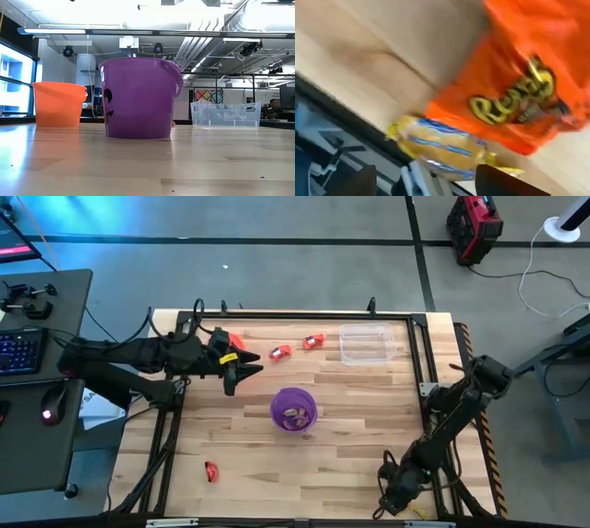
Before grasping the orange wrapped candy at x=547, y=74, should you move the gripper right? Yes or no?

Yes

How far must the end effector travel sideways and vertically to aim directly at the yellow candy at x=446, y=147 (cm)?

0.9 centimeters to the right and 0.1 centimeters up

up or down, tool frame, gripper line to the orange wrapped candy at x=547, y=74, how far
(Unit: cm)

4.4 centimeters up

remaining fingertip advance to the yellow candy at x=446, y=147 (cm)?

2.8 centimeters

